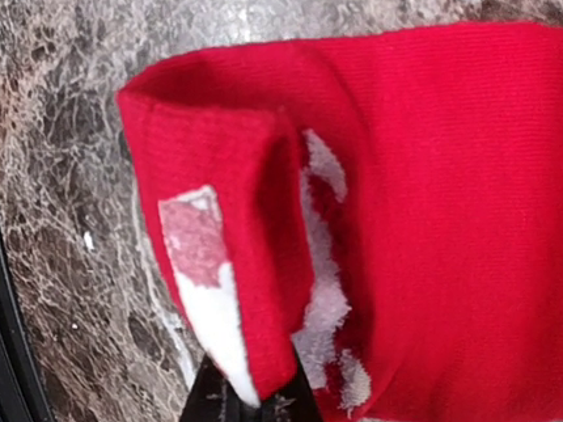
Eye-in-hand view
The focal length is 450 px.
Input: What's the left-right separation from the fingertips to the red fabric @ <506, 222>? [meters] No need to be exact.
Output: 0.04m to the right.
